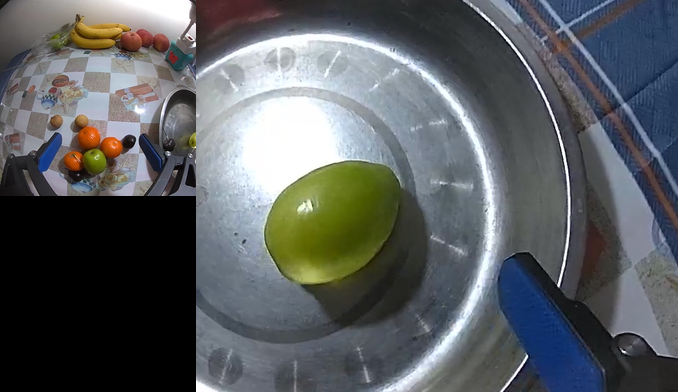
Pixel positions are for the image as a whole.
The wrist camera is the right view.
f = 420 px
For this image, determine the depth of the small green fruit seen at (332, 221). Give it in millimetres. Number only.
136
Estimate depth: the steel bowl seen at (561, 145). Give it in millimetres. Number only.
146
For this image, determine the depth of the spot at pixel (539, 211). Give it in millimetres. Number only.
153
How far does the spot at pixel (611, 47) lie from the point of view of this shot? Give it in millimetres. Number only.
195
